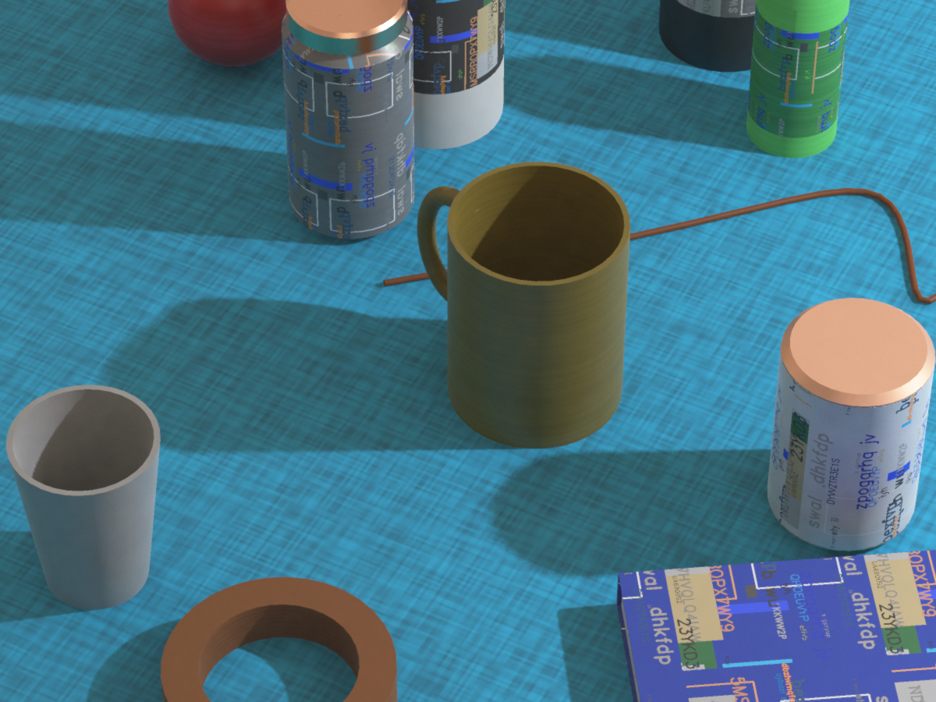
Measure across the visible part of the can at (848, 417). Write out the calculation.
Physical span: about 12.7 cm
Endpoints: (831, 549), (865, 299)
Span in the image = sqrt((865 - 831)^2 + (549 - 299)^2) = 252 px
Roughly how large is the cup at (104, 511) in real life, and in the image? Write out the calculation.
Physical span: about 10.9 cm
Endpoints: (67, 388), (131, 597)
Span in the image = sqrt((131 - 67)^2 + (597 - 388)^2) = 219 px
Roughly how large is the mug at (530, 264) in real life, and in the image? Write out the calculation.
Physical span: about 14.5 cm
Endpoints: (510, 165), (566, 444)
Span in the image = sqrt((566 - 510)^2 + (444 - 165)^2) = 285 px
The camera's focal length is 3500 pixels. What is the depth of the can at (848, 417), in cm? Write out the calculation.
Depth = focal length * physical span / span in the image = 3500 * 12.7 / 252 = 176.4 cm
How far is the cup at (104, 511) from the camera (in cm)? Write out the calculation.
Depth = focal length * physical span / span in the image = 3500 * 10.9 / 219 = 174.2 cm
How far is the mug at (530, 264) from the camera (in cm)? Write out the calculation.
Depth = focal length * physical span / span in the image = 3500 * 14.5 / 285 = 178.1 cm
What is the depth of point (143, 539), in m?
1.685
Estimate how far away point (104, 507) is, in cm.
164.1
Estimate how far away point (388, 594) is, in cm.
171.2
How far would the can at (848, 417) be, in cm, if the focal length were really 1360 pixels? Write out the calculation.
Depth = focal length * physical span / span in the image = 1360 * 12.7 / 252 = 68.5 cm
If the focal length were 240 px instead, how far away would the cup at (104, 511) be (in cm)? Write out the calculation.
Depth = focal length * physical span / span in the image = 240 * 10.9 / 219 = 11.9 cm
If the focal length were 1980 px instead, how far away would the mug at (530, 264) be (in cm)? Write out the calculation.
Depth = focal length * physical span / span in the image = 1980 * 14.5 / 285 = 100.7 cm
